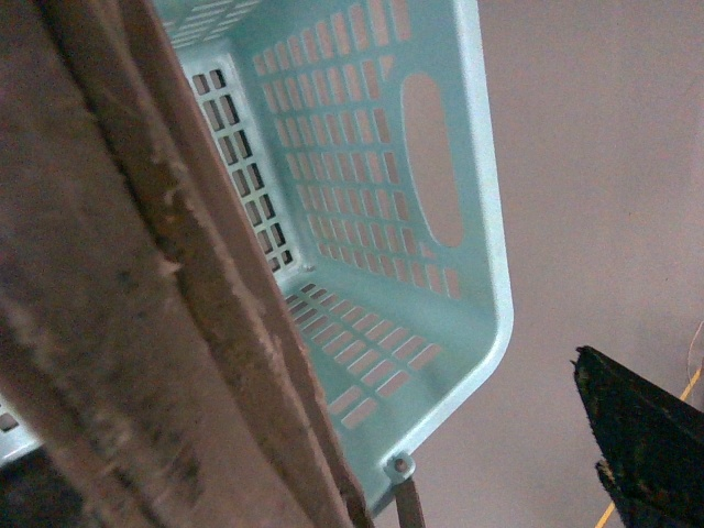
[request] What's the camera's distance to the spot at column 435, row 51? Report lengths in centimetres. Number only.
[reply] 21.6
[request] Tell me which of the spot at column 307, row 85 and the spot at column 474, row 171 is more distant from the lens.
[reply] spot at column 307, row 85
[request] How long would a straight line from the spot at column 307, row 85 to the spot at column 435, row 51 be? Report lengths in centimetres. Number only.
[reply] 10.9
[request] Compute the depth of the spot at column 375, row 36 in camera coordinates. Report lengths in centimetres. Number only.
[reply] 23.7
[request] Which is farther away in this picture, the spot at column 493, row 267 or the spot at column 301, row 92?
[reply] spot at column 301, row 92
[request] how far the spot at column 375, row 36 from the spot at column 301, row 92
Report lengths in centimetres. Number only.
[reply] 8.2
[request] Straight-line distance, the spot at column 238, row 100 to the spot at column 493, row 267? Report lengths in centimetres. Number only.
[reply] 23.3
